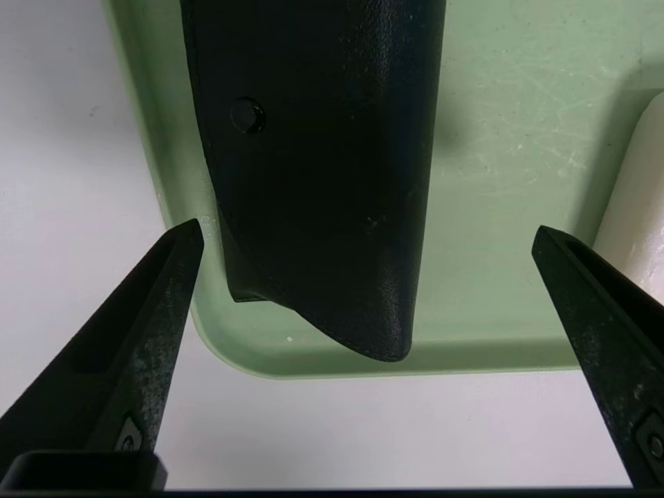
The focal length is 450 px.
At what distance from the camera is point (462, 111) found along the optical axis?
0.149 metres

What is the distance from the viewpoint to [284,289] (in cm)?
14.8

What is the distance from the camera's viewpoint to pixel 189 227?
11.7 cm

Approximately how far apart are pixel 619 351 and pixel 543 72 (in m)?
0.096

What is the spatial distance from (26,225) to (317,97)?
13.6 cm

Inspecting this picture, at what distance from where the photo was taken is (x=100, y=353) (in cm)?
7.8

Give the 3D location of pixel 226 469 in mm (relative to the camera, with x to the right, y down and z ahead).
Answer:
(-61, 129, 257)

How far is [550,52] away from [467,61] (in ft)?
0.085

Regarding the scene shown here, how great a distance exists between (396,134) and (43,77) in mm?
120

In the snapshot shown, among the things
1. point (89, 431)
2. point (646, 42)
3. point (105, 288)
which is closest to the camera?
point (89, 431)

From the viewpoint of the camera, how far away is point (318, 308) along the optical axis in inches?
5.87

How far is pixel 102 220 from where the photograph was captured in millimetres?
174

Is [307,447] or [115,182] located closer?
[115,182]

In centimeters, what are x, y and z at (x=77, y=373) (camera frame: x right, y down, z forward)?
(-4.2, 2.1, 7.4)

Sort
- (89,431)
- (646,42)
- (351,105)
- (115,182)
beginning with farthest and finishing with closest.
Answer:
(115,182) > (646,42) > (351,105) > (89,431)

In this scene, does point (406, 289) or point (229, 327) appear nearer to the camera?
point (406, 289)

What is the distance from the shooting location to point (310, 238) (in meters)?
0.135

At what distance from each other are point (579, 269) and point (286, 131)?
8.0 centimetres

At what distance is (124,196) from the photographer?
0.552ft

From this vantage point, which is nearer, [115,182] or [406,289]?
[406,289]

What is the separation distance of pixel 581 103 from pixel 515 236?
2.05 inches

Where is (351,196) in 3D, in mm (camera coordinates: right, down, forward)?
(6, -15, 126)

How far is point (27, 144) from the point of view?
0.159 meters
